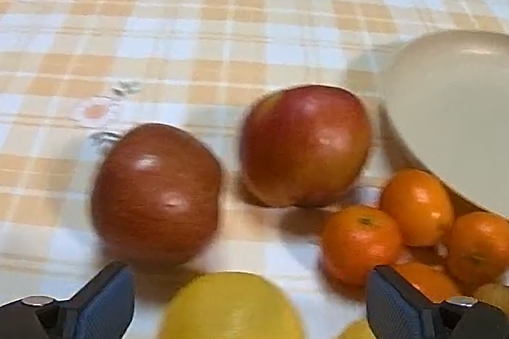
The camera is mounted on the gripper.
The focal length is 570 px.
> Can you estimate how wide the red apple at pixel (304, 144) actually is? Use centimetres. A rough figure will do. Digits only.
6
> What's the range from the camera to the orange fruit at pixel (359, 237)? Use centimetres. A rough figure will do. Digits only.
24
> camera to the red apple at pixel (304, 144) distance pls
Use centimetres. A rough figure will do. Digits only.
26
